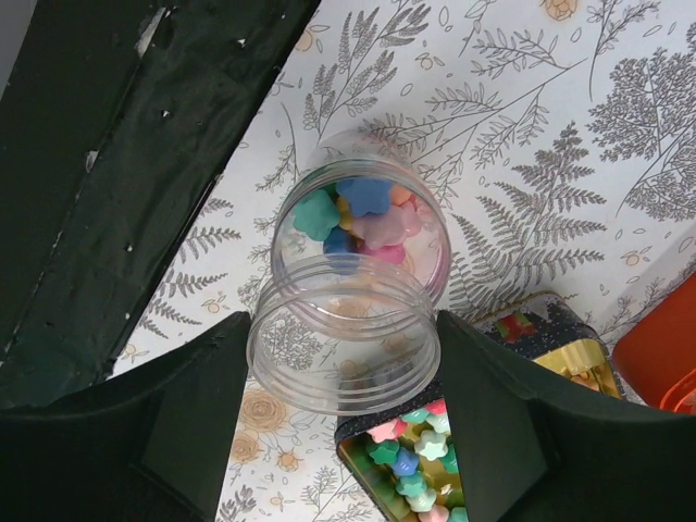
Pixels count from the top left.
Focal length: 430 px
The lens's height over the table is 254 millimeters.
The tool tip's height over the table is 124 millimeters.
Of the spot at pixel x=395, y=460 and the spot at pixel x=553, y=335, the spot at pixel x=395, y=460 is lower.
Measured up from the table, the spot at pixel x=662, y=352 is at 29 millimeters.
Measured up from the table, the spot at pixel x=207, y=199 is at 0 millimeters.
